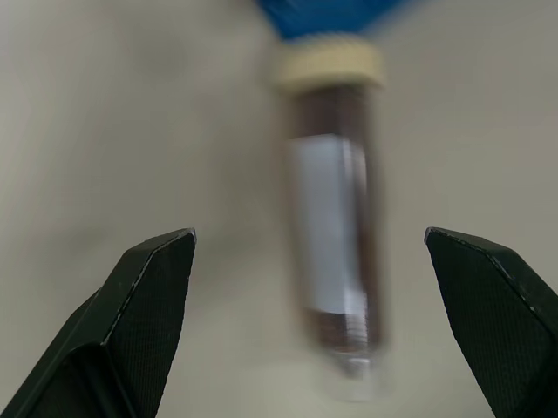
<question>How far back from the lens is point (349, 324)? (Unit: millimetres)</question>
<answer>120</answer>
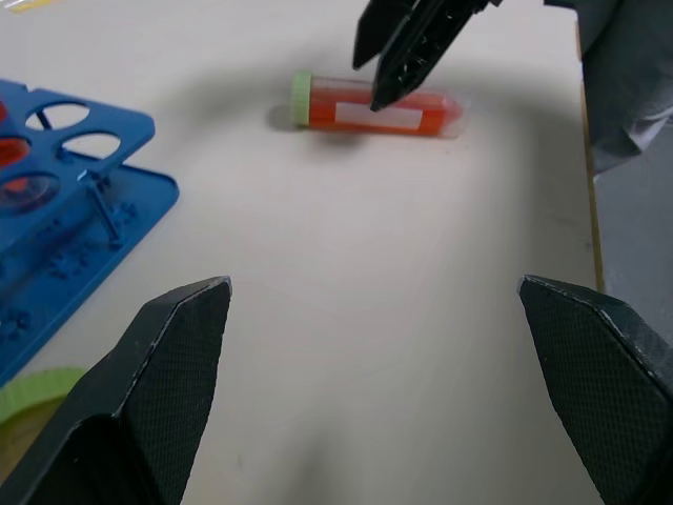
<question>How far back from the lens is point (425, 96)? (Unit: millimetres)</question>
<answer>273</answer>
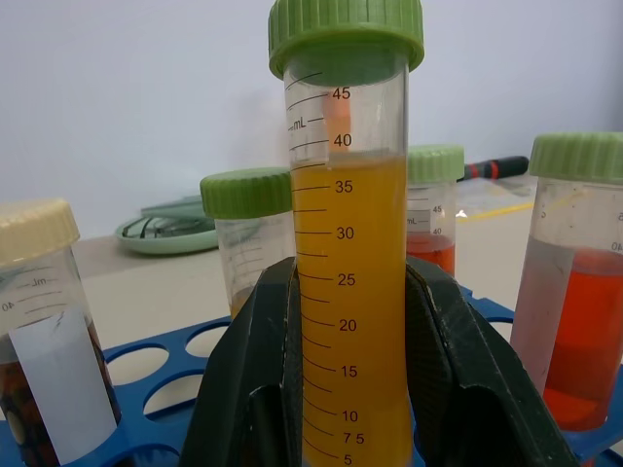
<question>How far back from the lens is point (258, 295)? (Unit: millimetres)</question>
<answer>77</answer>
